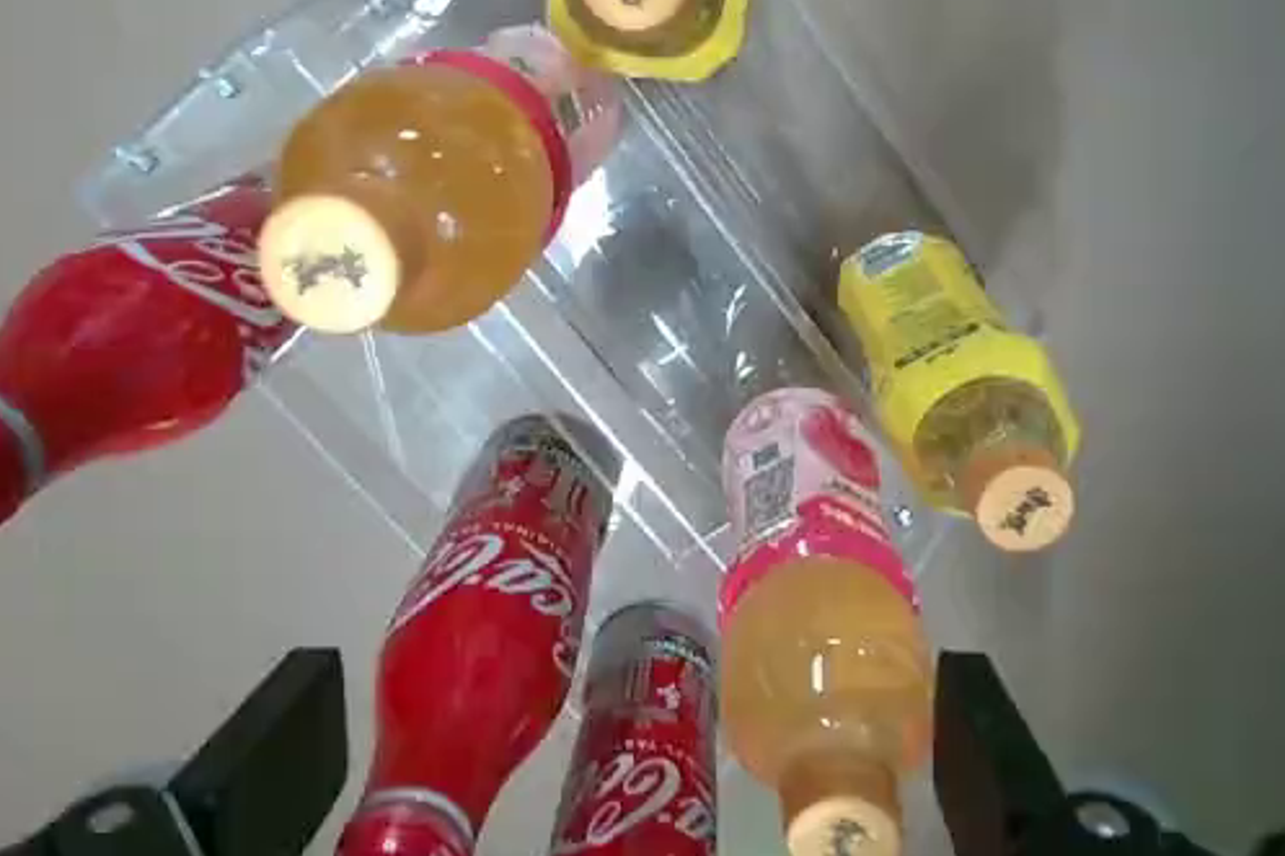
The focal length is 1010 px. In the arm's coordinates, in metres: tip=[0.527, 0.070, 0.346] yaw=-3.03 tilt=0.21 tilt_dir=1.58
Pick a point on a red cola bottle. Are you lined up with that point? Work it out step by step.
Red cola bottle: pixel (146, 327)
Going straight down, the gripper lands at: (709, 207)
Gap right in the image ~ -0.116 m
Gap up in the image ~ 0.030 m (measured parallel to the ground, though from here the point appears below the landing spot)
Image right, in the arm's axes = (cos(yaw), sin(yaw)) = (cos(-3.03), sin(-3.03)) = (-0.994, -0.111)
Image up, in the arm's axes = (-sin(yaw), cos(yaw)) = (0.111, -0.994)
Move = gap right * image right + gap up * image up = -0.116 * (-0.994, -0.111) + 0.030 * (0.111, -0.994) = (0.119, -0.017) m
New position = tip + move = (0.527, 0.070) + (0.119, -0.017) = (0.646, 0.053) m
Distance to move = sqrt(0.119**2 + (-0.017)**2) = 0.120 m
Lined up (within 0.02 m)? 0.120 >= 0.02, so no
